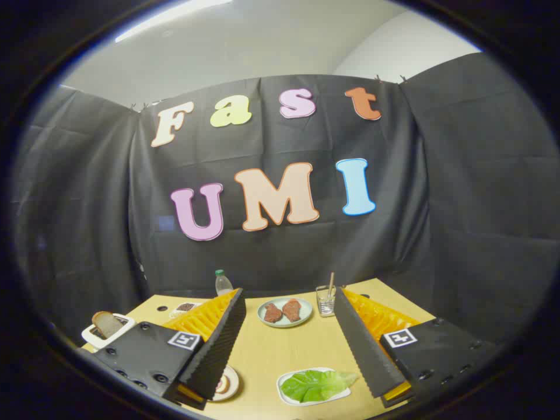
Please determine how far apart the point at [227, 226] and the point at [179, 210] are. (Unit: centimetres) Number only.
28.5
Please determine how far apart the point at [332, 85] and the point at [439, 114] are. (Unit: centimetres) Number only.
66.6
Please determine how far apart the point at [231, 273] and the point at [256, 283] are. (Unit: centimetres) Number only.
13.8
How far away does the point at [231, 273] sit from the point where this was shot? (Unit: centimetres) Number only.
89.0
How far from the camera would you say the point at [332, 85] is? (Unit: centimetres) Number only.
90.6
